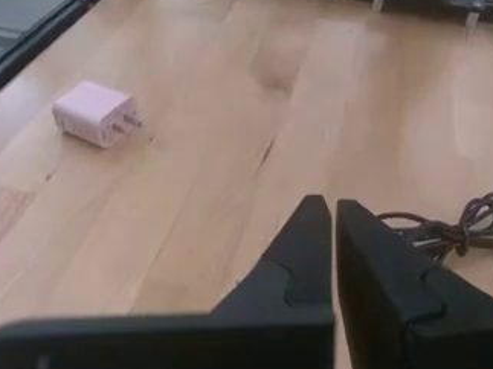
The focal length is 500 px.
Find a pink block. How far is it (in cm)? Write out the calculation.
Location: (98, 113)
Edge pixels: (58, 99), (139, 131)
Span in pixels = sqrt((139 - 58)**2 + (131 - 99)**2) = 87 px
Actual span ~ 6.1 cm
Depth = focal length * actual span / span in pixels = 500 * 6.1 / 87 = 35.1 cm
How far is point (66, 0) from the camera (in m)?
0.514
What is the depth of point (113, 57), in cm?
45.1
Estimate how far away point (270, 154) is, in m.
0.374
